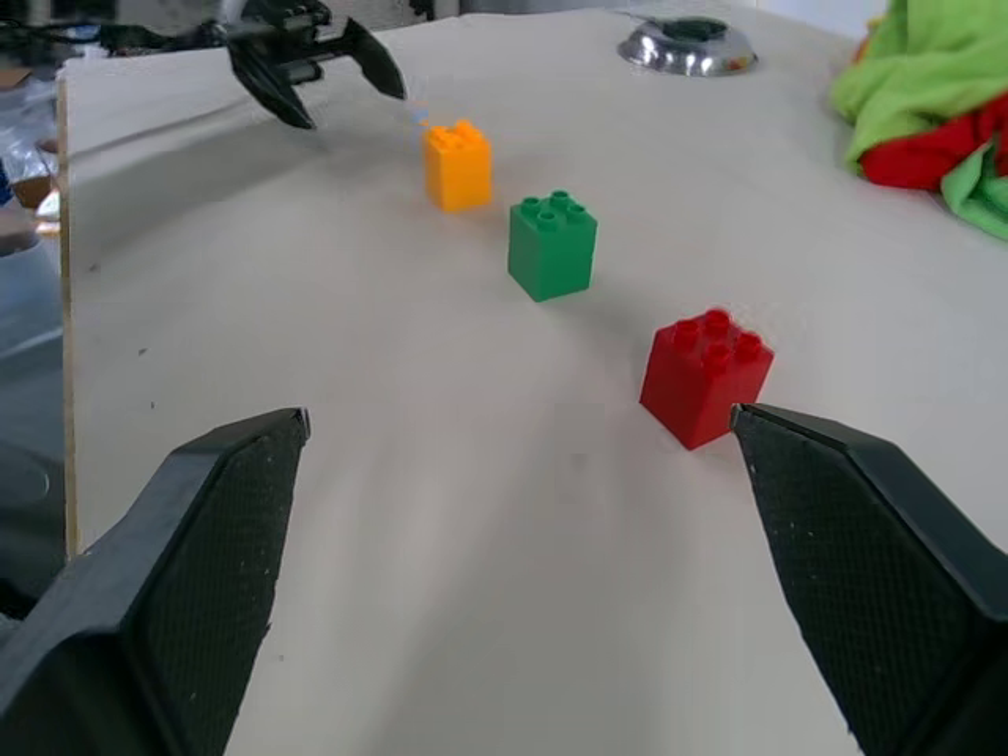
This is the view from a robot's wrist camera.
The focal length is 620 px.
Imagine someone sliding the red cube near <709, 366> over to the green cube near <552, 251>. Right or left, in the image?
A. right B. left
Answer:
B
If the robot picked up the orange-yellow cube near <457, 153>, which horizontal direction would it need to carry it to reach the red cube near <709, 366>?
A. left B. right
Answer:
B
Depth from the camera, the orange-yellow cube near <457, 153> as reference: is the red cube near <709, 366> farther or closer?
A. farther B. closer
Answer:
B
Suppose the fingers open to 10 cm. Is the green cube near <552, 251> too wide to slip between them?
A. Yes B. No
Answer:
B
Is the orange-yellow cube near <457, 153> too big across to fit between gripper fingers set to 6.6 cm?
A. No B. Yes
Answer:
A
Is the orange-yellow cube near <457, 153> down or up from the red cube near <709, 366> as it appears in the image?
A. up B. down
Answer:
A
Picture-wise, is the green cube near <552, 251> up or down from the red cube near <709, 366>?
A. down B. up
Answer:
B
